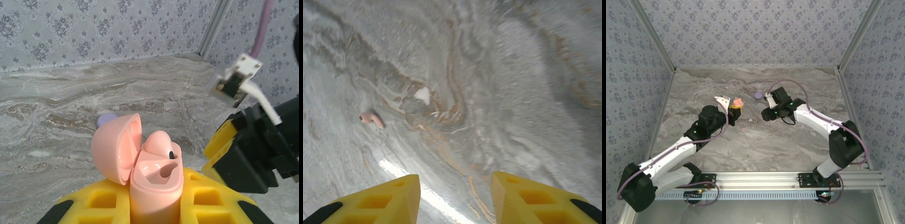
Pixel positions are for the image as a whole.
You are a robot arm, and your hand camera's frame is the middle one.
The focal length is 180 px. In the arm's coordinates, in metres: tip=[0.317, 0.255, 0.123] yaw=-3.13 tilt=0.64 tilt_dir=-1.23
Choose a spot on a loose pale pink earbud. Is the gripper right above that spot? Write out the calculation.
Loose pale pink earbud: pixel (372, 119)
Going straight down, the gripper lands at: (477, 158)
Gap right in the picture ≈ -0.127 m
Gap up in the picture ≈ 0.045 m
Picture right, in the arm's axes = (cos(yaw), sin(yaw)) = (cos(-3.13), sin(-3.13)) = (-1.000, -0.012)
Picture up, in the arm's axes = (-sin(yaw), cos(yaw)) = (0.012, -1.000)
Move = gap right * picture right + gap up * picture up = -0.127 * (-1.000, -0.012) + 0.045 * (0.012, -1.000) = (0.128, -0.043) m
Target = tip + move = (0.317, 0.255) + (0.128, -0.043) = (0.445, 0.212) m
Length of the move = sqrt(0.128^2 + (-0.043)^2) = 0.135 m
Lined up (within 0.02 m)? 0.135 >= 0.02, so no
